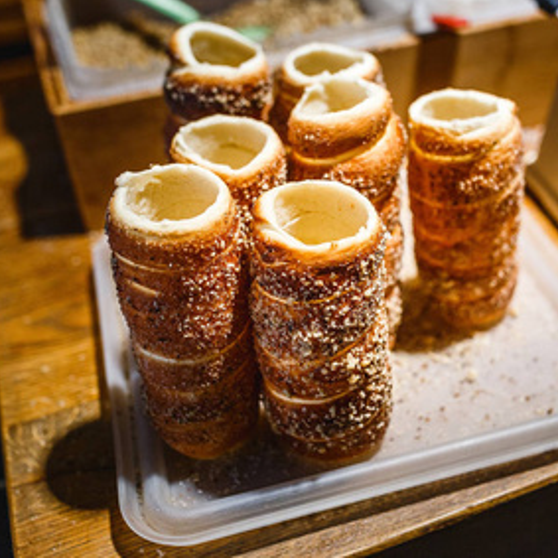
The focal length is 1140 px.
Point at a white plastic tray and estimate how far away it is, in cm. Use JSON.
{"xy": [432, 411], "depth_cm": 66.5}
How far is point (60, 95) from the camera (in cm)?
78.8
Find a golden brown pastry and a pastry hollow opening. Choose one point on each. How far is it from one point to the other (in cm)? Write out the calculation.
Golden brown pastry: pixel (186, 306), depth ≈ 55.9 cm
Pastry hollow opening: pixel (170, 198), depth ≈ 57.5 cm
Difference in the image plane ≈ 5.5 cm
Depth difference = 57.5 - 55.9 = 1.6 cm
Straight-line distance = √(difference in the image plane² + depth difference²) = √(5.5² + 1.6²) = 5.7 cm
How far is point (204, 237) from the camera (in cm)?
54.2
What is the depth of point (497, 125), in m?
0.633
